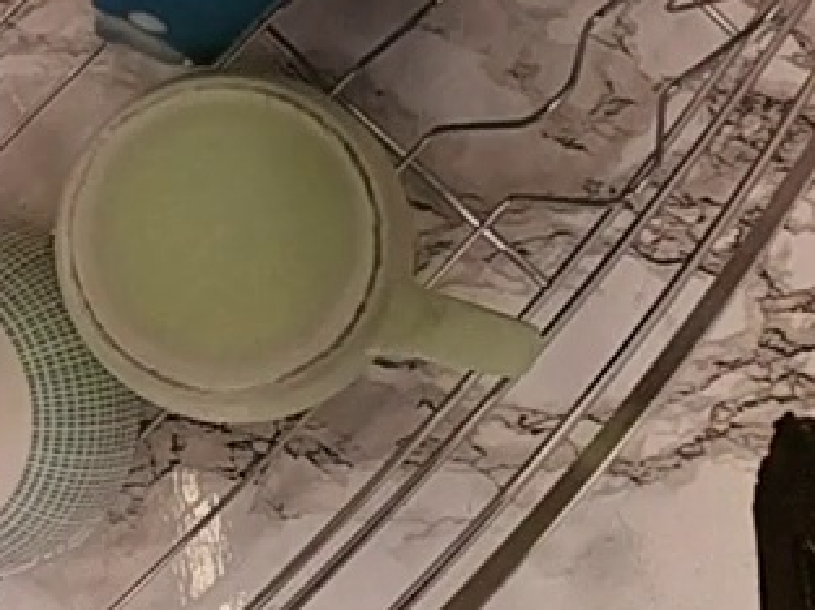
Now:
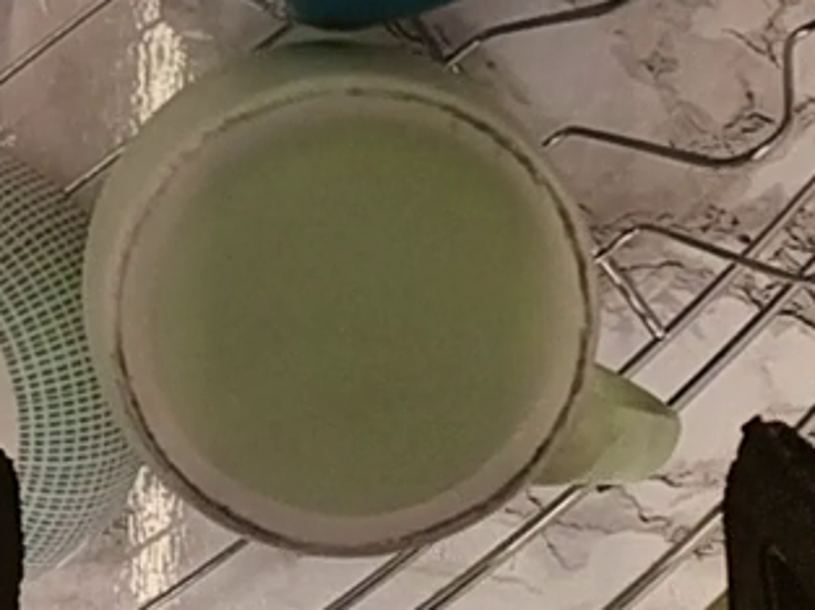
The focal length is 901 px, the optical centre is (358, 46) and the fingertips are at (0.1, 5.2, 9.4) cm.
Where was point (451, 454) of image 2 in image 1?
[301, 321]
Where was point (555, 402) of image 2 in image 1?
[364, 275]
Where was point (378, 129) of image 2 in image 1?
[219, 108]
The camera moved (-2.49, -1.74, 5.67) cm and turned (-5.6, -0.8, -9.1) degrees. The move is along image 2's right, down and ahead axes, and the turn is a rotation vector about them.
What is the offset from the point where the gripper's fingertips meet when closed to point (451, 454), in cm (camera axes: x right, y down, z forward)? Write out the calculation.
In image 1: (301, 321)
Lens distortion: too large to triangulate
Depth by eye ~ 9.6 cm
Right of the camera ~ 1.1 cm
Down from the camera ~ 4.7 cm
Offset = (right, down, depth) - fingertips = (1.1, 4.7, 9.6) - (0.1, 5.2, 9.4) = (1.0, -0.5, 0.2) cm
Between the fingers? yes
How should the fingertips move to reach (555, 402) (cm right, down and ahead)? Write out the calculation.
In image 1: (364, 275)
Lens distortion: too large to triangulate
Depth by eye ~ 9.8 cm
Right of the camera ~ 2.3 cm
Down from the camera ~ 4.2 cm
Offset = (right, down, depth) - fingertips = (2.3, 4.2, 9.8) - (0.1, 5.2, 9.4) = (2.2, -1.0, 0.4) cm
Between the fingers? maybe
